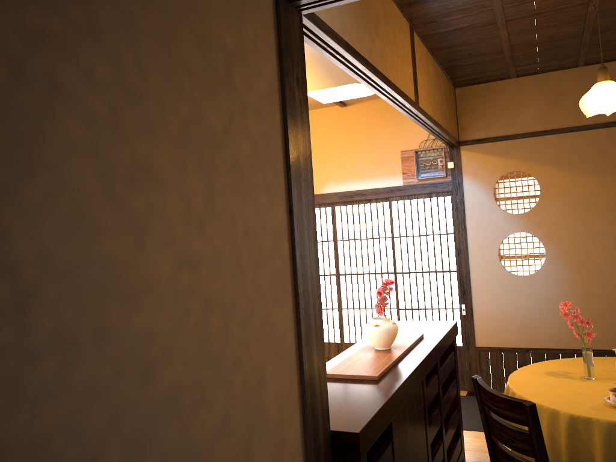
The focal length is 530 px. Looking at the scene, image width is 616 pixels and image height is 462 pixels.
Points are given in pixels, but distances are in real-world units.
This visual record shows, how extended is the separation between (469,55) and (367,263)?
4.03m

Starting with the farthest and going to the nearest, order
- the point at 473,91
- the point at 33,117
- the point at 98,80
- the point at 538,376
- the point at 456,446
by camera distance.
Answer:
the point at 473,91 > the point at 456,446 > the point at 538,376 > the point at 98,80 > the point at 33,117

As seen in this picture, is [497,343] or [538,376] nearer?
[538,376]

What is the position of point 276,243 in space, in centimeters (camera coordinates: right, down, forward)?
(-10, 9, 162)

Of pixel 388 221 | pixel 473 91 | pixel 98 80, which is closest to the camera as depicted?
pixel 98 80

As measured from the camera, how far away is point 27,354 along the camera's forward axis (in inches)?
32.8

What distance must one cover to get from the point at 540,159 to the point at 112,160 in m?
4.80

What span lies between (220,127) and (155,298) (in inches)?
19.6

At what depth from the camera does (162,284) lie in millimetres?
1135

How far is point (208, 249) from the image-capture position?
1.30 meters

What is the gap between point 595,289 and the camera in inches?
191

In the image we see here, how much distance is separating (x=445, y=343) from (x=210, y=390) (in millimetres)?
2378

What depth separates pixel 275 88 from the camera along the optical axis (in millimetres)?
1701

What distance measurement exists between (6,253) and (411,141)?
16.6 ft

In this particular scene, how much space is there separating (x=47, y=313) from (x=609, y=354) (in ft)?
16.9

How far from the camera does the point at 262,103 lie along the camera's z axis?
1.61 m

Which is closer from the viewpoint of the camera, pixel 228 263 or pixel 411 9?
pixel 228 263

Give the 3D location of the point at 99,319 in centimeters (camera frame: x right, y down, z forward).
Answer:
(-38, 19, 97)

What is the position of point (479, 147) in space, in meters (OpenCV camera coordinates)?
(1.70, -0.68, 5.29)

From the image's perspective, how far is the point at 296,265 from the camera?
1710 millimetres

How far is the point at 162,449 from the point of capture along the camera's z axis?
1095 mm

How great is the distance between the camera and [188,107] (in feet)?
4.16

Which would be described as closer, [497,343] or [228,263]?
[228,263]
